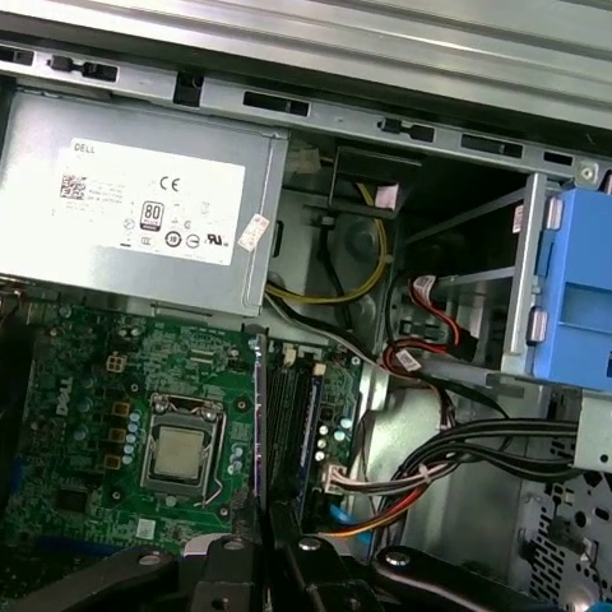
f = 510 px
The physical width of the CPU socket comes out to 4.5 cm.
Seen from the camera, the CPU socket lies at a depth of 34.4 cm.
